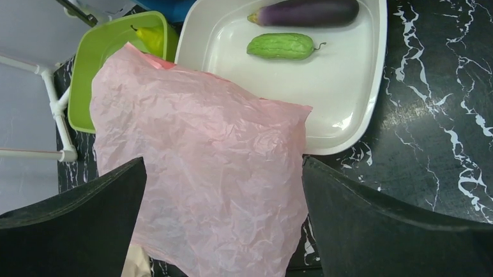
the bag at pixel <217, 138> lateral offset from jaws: Left by 0.7 cm.
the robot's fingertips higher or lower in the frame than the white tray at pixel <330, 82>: Lower.
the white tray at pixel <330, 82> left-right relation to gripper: Right.
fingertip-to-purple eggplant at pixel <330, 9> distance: 37.8 cm.
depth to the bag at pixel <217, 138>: 30.8 cm.
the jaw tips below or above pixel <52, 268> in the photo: Above.
